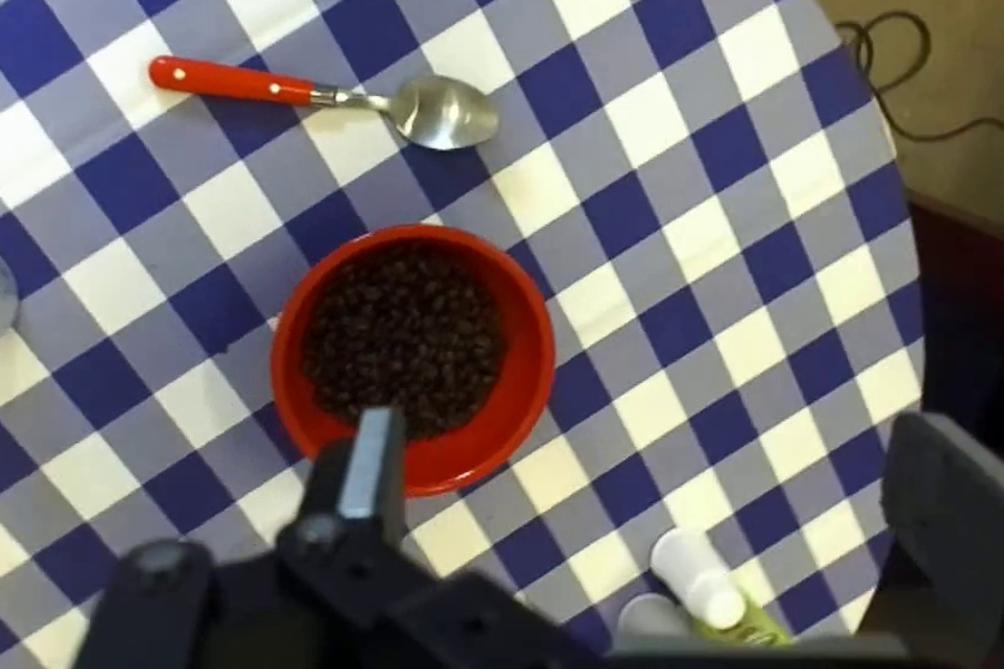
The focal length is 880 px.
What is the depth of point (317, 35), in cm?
49.3
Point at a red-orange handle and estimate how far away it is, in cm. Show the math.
Pixel: (204, 78)
Opposite edges: (150, 70), (311, 94)
Span in pixels = √((311 − 150)² + (94 − 70)²) = 163 px
Physical span ≈ 8.6 cm
Depth = focal length × physical span / span in pixels = 880 × 8.6 / 163 = 46.4 cm
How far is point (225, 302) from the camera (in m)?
0.523
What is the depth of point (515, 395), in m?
0.536
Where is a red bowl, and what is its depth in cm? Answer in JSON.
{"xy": [450, 459], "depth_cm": 53.8}
